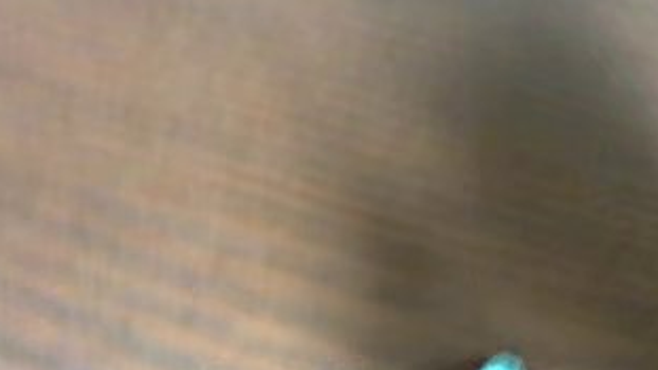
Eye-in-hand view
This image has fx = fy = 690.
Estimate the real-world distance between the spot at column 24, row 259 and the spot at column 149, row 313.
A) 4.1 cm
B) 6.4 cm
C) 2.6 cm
A
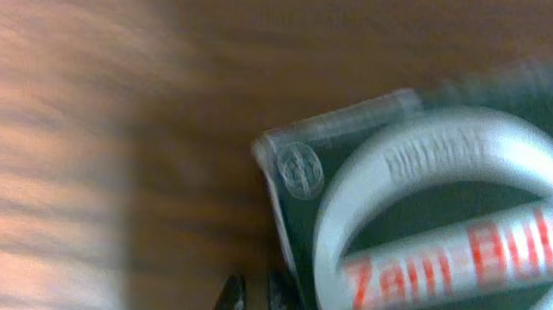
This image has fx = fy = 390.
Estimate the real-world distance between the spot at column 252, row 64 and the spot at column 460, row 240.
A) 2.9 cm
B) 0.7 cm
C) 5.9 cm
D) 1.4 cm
C
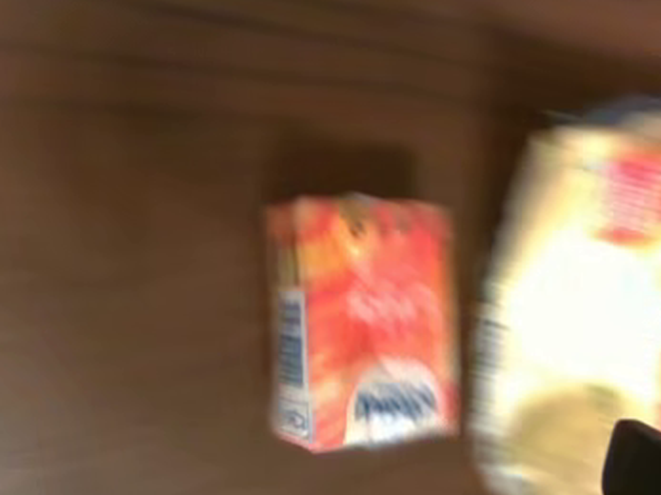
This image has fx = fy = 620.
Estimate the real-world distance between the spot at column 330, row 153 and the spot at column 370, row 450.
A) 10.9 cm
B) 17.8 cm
A
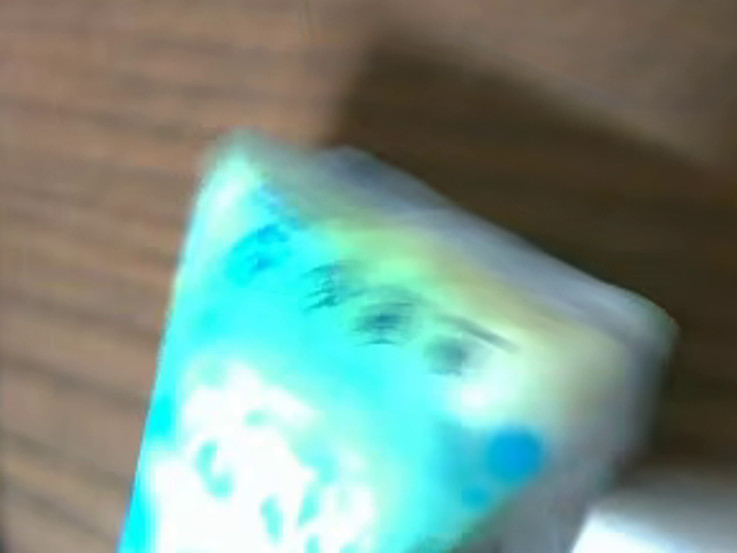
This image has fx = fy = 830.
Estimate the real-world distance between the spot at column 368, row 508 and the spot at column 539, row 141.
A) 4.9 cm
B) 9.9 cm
A
